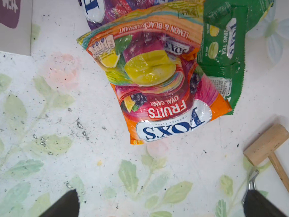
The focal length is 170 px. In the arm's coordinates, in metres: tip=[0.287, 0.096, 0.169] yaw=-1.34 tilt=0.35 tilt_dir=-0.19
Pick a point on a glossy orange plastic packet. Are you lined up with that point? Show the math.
Glossy orange plastic packet: pixel (160, 78)
Spot straight below the gripper: (145, 132)
Error right in the picture ≈ 0.012 m
Error up in the picture ≈ 0.061 m
Picture right, in the arm's axes = (cos(yaw), sin(yaw)) = (cos(-1.34), sin(-1.34)) = (0.229, -0.973)
Picture up, in the arm's axes = (-sin(yaw), cos(yaw)) = (0.973, 0.229)
Move = error right × picture right + error up × picture up = 0.012 × (0.229, -0.973) + 0.061 × (0.973, 0.229) = (0.062, 0.002) m
New position = tip + move = (0.287, 0.096) + (0.062, 0.002) = (0.349, 0.098) m
Length of the move = √(0.062² + 0.002²) = 0.062 m
Lined up (within 0.02 m)? 0.062 ≥ 0.02, so no
